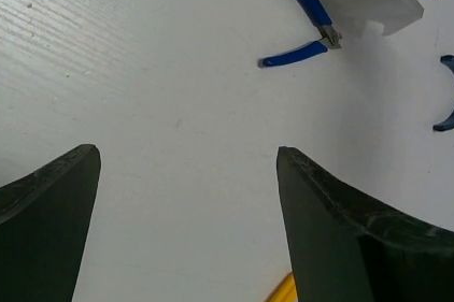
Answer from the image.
Query: If the right half of the photo were blacked out, could you still see the blue pliers near (311, 4)?
Result: no
Query: Is the blue pliers near (311, 4) closer to the image's left edge than to its right edge?
Result: no
